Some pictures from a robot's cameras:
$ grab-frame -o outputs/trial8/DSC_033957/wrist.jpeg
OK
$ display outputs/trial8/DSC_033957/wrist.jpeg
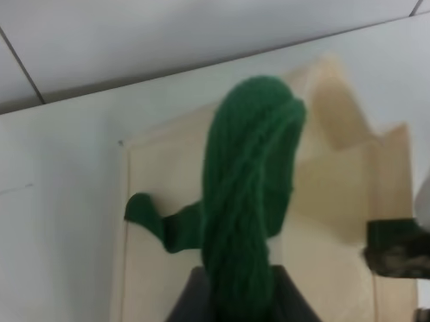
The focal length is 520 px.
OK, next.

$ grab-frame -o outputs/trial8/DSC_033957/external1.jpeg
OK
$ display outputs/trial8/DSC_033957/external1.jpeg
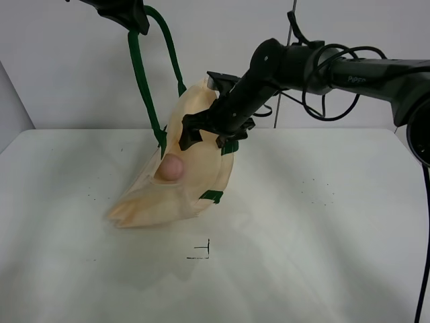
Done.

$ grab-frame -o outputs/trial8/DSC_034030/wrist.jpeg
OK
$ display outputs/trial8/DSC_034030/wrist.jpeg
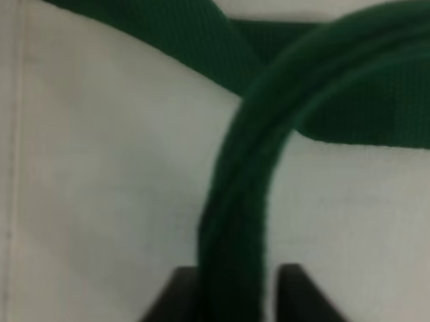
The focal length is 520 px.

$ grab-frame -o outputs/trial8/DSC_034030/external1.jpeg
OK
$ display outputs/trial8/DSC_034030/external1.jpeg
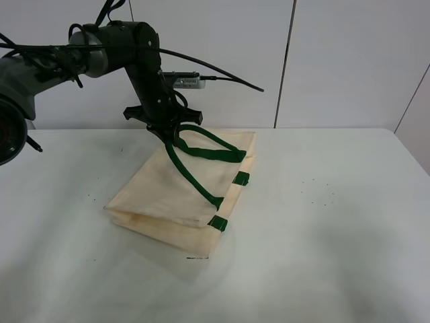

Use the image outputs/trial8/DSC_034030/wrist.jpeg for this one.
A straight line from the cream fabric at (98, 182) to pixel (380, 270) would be 15.2 cm long.
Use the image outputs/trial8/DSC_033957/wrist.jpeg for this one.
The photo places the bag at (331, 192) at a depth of 49.0 cm.
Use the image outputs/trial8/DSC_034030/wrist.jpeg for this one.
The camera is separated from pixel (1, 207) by 26.1 cm.
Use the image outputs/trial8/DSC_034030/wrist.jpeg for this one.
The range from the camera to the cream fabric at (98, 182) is 25.9 cm.
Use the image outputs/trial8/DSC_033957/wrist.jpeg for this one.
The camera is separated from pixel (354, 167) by 49.9 cm.
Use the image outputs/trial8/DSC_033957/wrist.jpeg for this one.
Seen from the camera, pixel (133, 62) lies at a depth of 56.1 cm.
